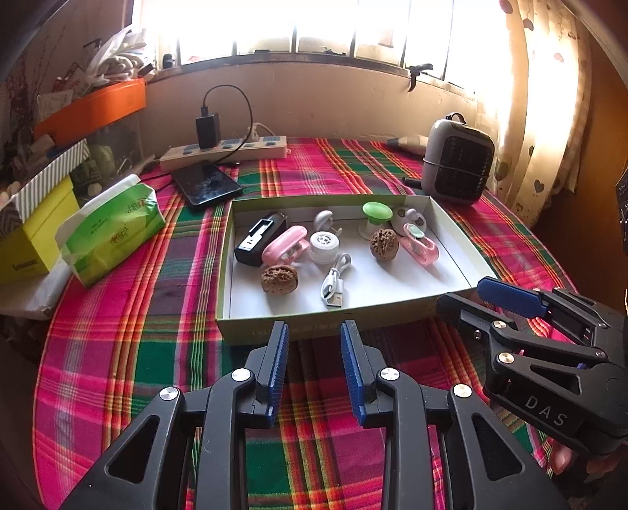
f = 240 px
The scene depth at the white cap at x=324, y=247 is 0.216 m.
In this image, the depth of the phone at x=206, y=188 is roughly 0.307 m.
Depth comparison of the power strip at x=224, y=151 and the green mushroom-shaped knob at x=377, y=214: the farther is the power strip.
Relative to the camera, the grey heater at x=457, y=161 sits at a depth of 0.291 m.
Relative to the camera, the pink case at x=285, y=245 sits at a depth of 0.209 m.
Comparing how far pixel x=302, y=336 and pixel x=197, y=260 are from the camera, the nearer is pixel x=302, y=336.
From where the picture was taken, the green tissue pack at x=112, y=232 is about 0.197 m away.
